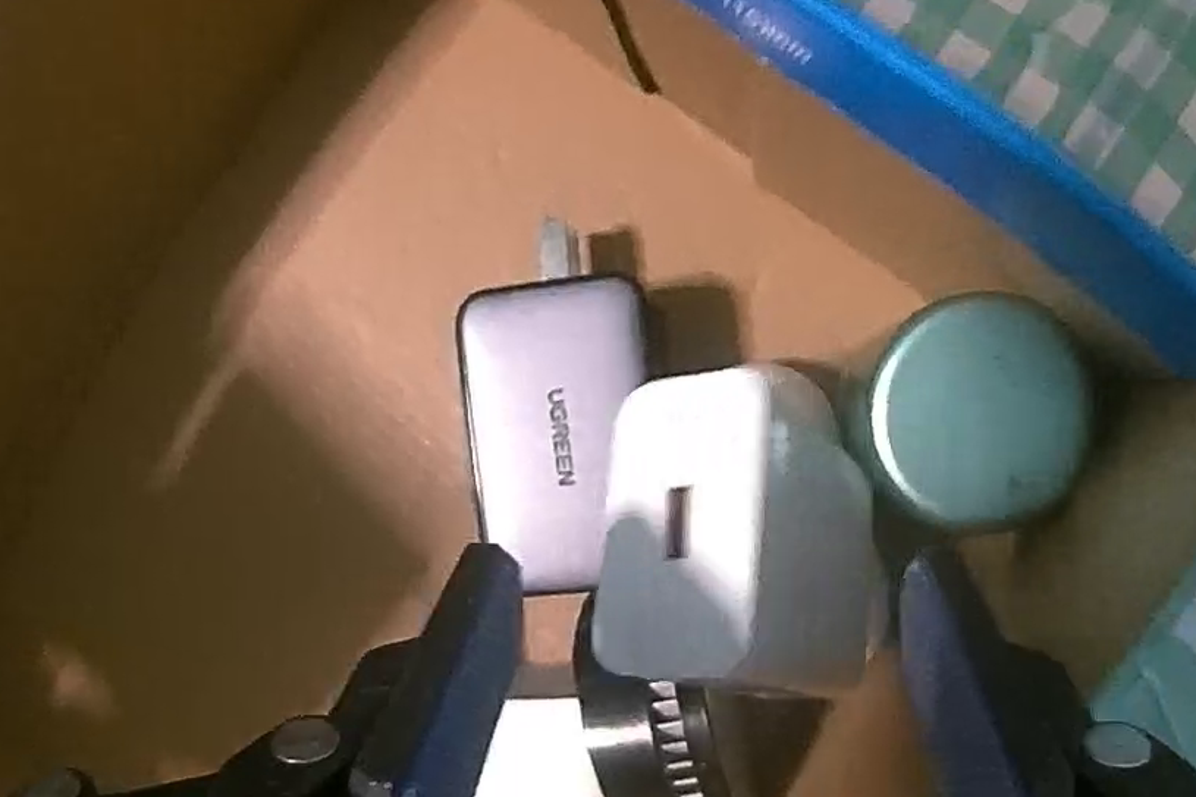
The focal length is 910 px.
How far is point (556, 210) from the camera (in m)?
0.228
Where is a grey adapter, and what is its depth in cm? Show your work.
Position in the image: (543, 421)
Edge pixels: (546, 281), (573, 594)
Span in the image = √((573 - 546)² + (594 - 281)²) = 314 px
Actual span ≈ 6.6 cm
Distance = focal length · actual span / span in the image = 910 · 6.6 / 314 = 19.1 cm
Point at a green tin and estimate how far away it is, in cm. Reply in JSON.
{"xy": [976, 414], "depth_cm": 15.6}
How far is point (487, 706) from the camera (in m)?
0.100
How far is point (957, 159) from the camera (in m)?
0.125
